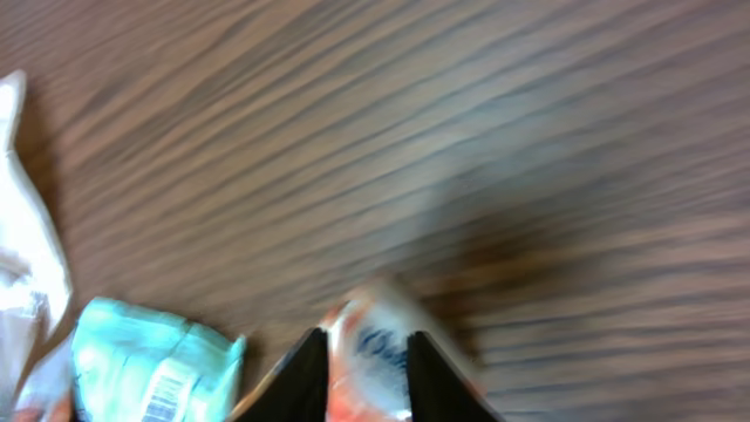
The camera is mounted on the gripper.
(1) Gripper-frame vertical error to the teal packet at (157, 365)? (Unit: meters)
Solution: down by 0.04
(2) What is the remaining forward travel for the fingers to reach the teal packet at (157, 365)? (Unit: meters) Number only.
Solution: 0.03
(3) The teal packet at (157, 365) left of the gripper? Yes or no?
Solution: Yes.
